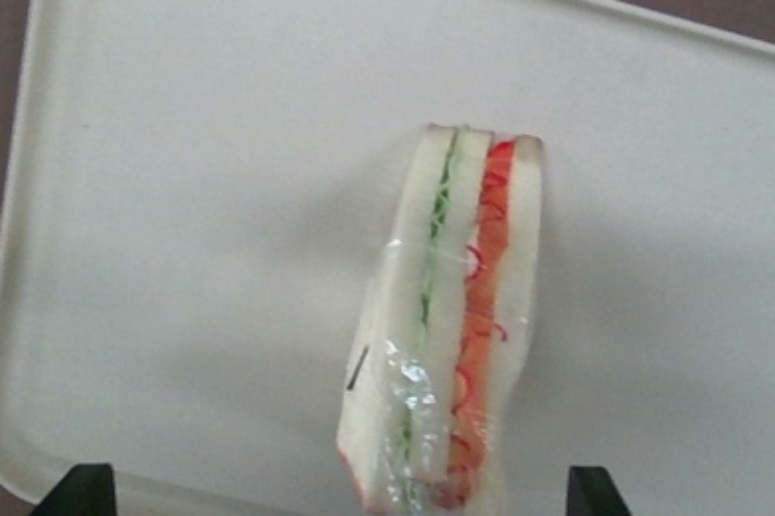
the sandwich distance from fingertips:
3 inches.
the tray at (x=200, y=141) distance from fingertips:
7 inches.
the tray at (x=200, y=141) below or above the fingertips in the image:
Above.
